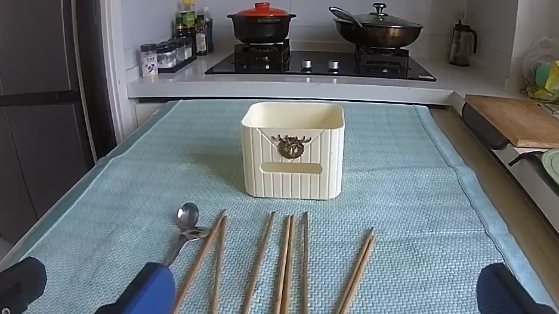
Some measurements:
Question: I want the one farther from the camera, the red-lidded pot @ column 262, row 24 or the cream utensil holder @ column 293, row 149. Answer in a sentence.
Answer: Of the red-lidded pot @ column 262, row 24 and the cream utensil holder @ column 293, row 149, the one farther from the camera is the red-lidded pot.

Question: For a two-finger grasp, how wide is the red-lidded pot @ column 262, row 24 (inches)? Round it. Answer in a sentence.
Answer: In reality, the red-lidded pot @ column 262, row 24 is 8 inches wide.

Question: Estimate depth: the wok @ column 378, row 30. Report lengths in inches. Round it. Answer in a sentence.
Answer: The distance from the camera to the wok @ column 378, row 30 is 45 inches.

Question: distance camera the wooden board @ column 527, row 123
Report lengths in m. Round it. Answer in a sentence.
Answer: Along the camera's viewing axis, the wooden board @ column 527, row 123 is 0.75 metres out.

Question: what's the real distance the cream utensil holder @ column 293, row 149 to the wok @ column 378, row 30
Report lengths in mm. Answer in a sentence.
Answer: The estimated distance from the wok @ column 378, row 30 to the cream utensil holder @ column 293, row 149 is 752 millimetres.

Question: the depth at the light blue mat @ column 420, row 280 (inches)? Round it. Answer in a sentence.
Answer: The light blue mat @ column 420, row 280 has a depth from the camera of 17 inches.

